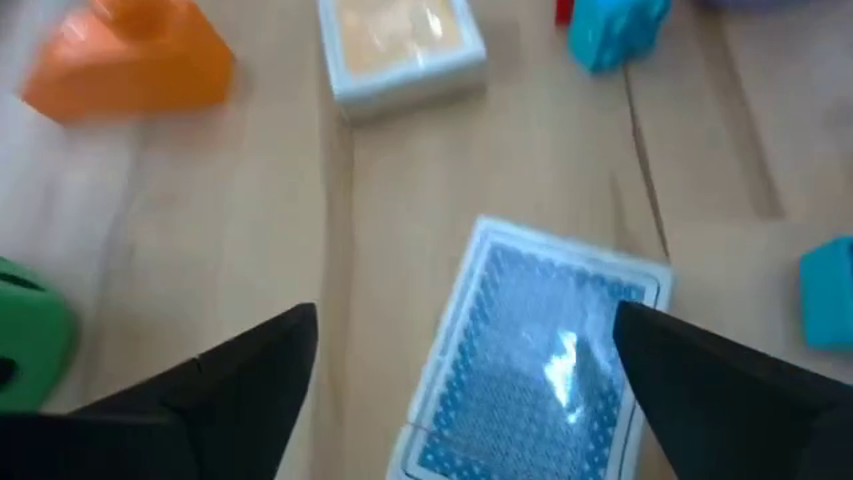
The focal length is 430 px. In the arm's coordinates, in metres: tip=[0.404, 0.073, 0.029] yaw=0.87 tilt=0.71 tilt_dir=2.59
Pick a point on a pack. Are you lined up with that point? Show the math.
Pack: pixel (540, 352)
Spot straight below the gripper: (476, 341)
Gap right in the picture ≈ 0.022 m
Gap up in the picture ≈ -0.004 m
Picture right, in the arm's axes = (cos(yaw), sin(yaw)) = (cos(0.87), sin(0.87)) = (0.645, 0.764)
Picture up, in the arm's axes = (-sin(yaw), cos(yaw)) = (-0.764, 0.645)
Move = gap right × picture right + gap up × picture up = 0.022 × (0.645, 0.764) + (-0.004) × (-0.764, 0.645) = (0.017, 0.014) m
Goal = tip + move = (0.404, 0.073) + (0.017, 0.014) = (0.421, 0.087) m
Distance to move = √(0.017² + 0.014²) = 0.022 m
Lined up (within 0.02 m)? 0.022 ≥ 0.02, so no
